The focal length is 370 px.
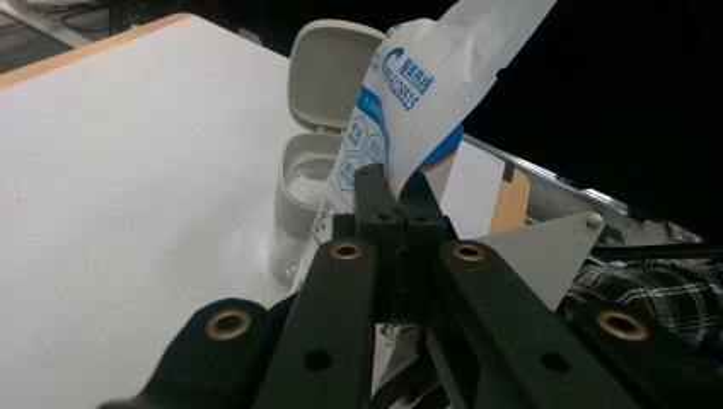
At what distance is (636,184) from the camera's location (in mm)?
1378

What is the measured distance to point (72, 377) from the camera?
228mm

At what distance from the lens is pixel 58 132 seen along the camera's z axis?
0.348 meters

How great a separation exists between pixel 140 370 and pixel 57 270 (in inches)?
4.02

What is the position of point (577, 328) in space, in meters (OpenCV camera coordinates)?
(0.036, 0.021, 0.061)

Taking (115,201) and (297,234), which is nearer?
(297,234)

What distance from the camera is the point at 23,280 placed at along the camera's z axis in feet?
0.842

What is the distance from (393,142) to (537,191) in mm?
1664

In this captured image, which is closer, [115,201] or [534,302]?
[534,302]

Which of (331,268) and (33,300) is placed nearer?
(331,268)

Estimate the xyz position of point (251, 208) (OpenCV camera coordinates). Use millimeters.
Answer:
(-101, 5, 345)

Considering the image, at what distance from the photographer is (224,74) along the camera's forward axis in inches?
18.55

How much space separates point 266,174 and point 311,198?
13.1 centimetres

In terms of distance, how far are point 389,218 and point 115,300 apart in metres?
0.260

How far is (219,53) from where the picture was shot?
50.0 cm

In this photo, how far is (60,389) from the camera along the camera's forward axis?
8.74 inches

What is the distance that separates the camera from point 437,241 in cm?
8.8
